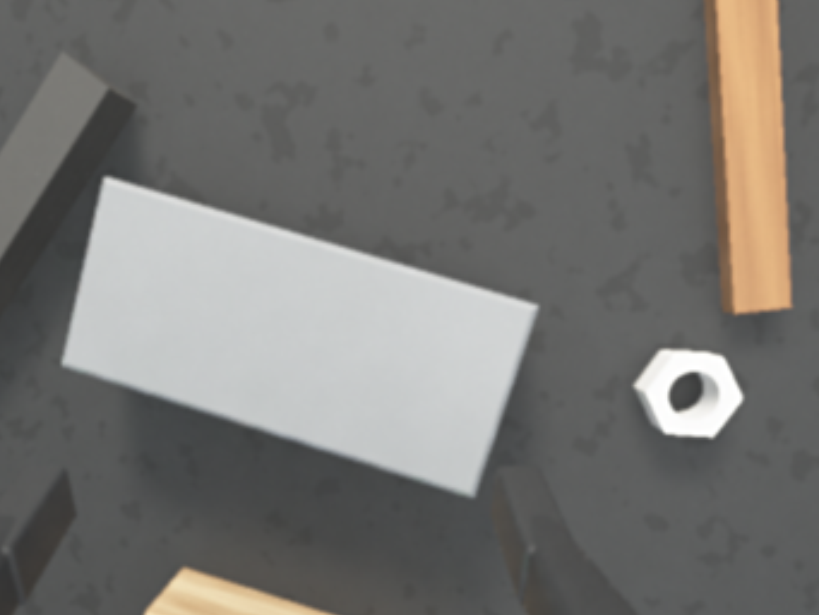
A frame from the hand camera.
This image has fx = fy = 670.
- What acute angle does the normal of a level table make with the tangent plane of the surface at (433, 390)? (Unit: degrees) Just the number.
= 90
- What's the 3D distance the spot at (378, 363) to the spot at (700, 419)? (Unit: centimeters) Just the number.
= 8
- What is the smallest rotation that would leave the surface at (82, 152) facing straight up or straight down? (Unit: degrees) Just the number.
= 89
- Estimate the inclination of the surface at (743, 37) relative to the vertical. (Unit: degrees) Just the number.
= 90
